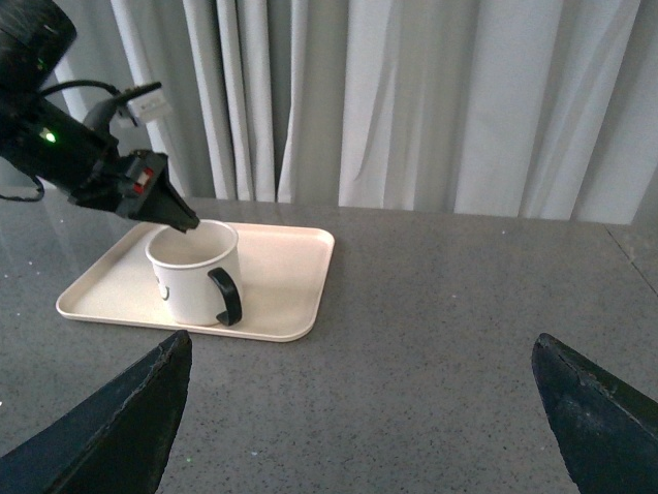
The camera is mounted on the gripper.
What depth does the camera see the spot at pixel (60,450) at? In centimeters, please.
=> approx. 6.1 centimeters
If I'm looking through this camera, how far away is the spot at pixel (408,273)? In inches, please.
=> approx. 21.0 inches
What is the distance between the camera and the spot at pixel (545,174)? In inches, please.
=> approx. 23.4 inches
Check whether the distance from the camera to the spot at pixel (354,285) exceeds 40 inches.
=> no
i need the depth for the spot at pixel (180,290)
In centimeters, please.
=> approx. 41.6 centimeters
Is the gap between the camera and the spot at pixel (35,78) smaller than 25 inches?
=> yes
